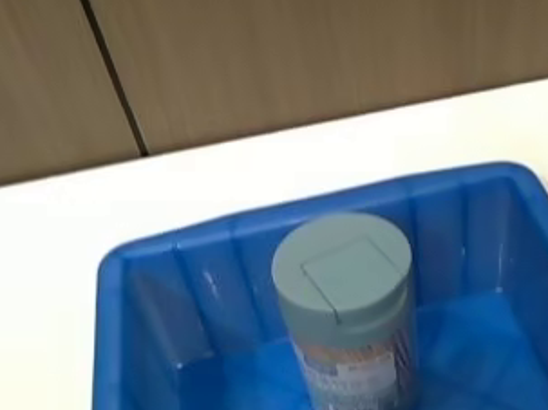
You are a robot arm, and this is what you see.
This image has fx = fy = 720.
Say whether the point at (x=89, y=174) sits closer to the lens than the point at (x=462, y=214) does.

Nope

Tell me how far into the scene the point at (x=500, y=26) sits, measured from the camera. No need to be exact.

The point at (x=500, y=26) lies at roughly 433 mm from the camera.

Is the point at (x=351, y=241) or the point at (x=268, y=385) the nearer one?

Measured from the camera, the closer of the point at (x=351, y=241) and the point at (x=268, y=385) is the point at (x=351, y=241).

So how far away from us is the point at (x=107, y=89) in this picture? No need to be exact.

The estimated depth of the point at (x=107, y=89) from the camera is 429 mm.

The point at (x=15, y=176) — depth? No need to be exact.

From the lens, the point at (x=15, y=176) is about 456 mm away.

